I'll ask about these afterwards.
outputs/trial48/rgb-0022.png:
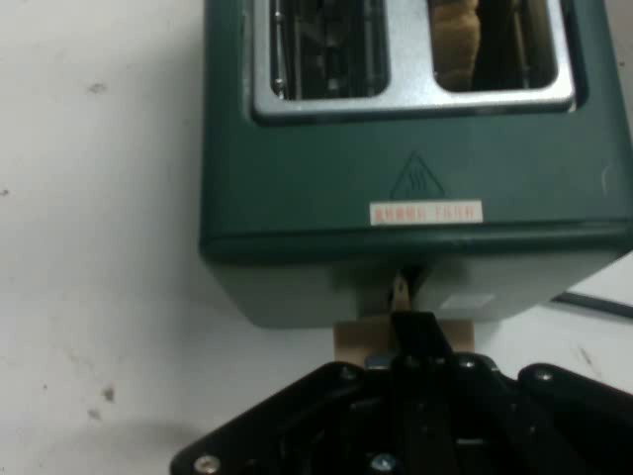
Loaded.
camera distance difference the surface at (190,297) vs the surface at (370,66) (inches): 5.2
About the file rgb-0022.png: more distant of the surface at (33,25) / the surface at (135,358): surface at (33,25)
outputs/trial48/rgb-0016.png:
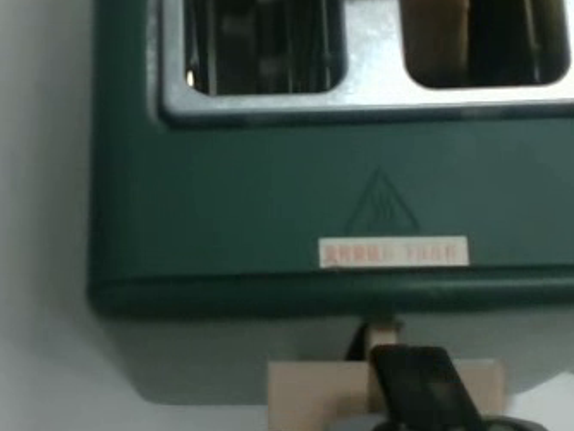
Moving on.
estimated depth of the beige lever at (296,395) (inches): 8.5
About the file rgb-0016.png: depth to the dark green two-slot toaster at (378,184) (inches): 8.6
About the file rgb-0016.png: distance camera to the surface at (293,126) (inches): 8.8
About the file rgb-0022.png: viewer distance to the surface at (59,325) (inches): 12.5
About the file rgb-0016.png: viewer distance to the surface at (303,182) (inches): 8.6
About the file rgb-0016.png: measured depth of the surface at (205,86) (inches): 9.4
